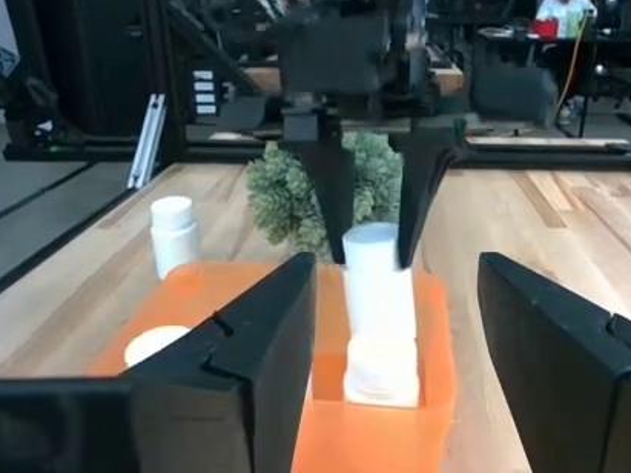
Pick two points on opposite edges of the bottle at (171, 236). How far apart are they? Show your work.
Real span: about 3.7 cm
Endpoints: (153, 239), (197, 233)
Apparent span = sqrt((197 - 153)^2 + (239 - 233)^2) = 44 px
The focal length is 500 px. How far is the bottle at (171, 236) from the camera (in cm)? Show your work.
Depth = focal length * real span / apparent span = 500 * 3.7 / 44 = 42.0 cm
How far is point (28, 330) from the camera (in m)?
0.386
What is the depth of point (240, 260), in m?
0.494
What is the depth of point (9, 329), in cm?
38.8
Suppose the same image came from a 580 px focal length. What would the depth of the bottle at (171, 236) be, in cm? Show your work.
Depth = focal length * real span / apparent span = 580 * 3.7 / 44 = 48.8 cm
